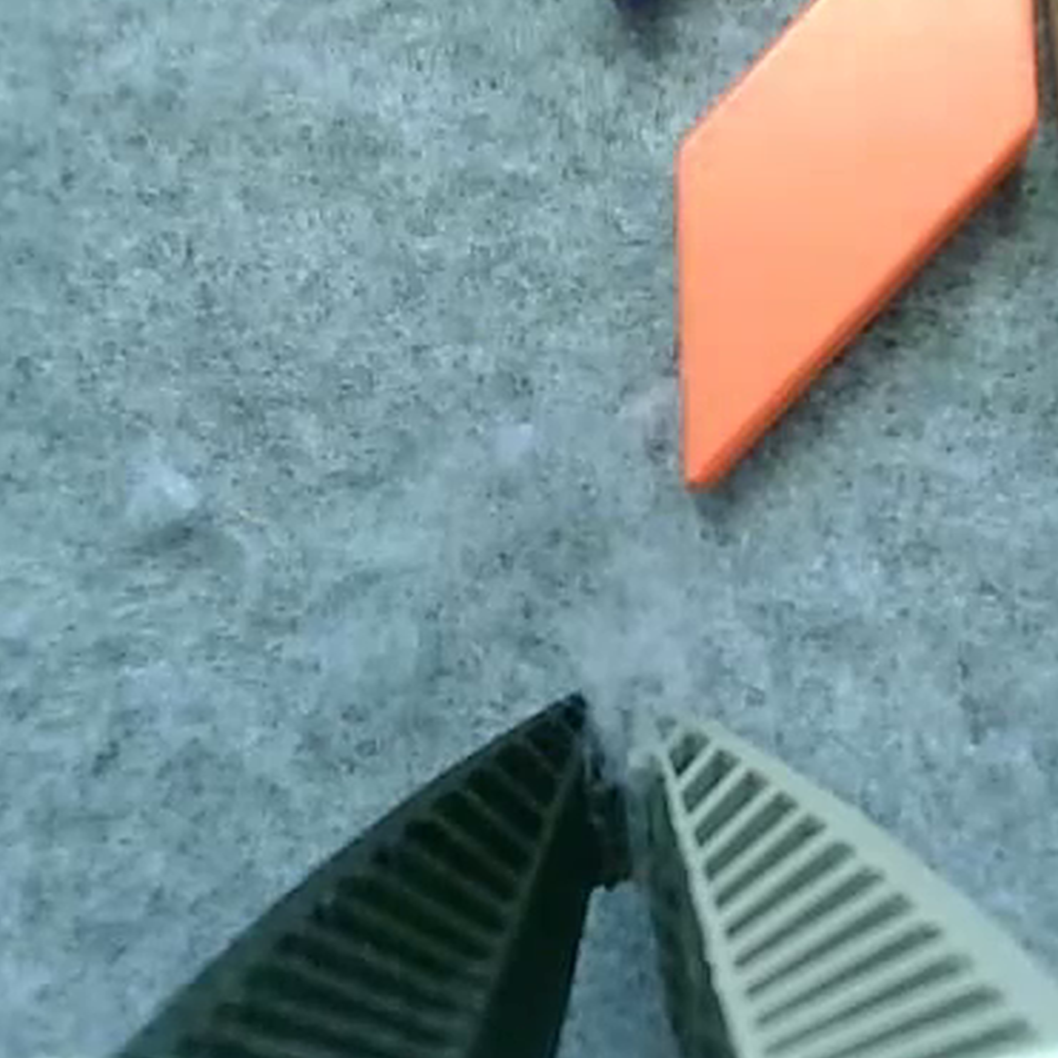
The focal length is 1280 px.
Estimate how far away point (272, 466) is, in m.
0.14
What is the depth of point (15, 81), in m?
0.15
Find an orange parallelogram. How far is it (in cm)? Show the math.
Location: (879, 121)
Edge pixels: (753, 68), (942, 242)
Size in pixels = sqrt((942 - 753)**2 + (242 - 68)**2) = 257 px
Real size ~ 2.6 cm
Distance = focal length * real size / size in pixels = 1280 * 2.6 / 257 = 12.9 cm
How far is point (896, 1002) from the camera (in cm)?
8.3
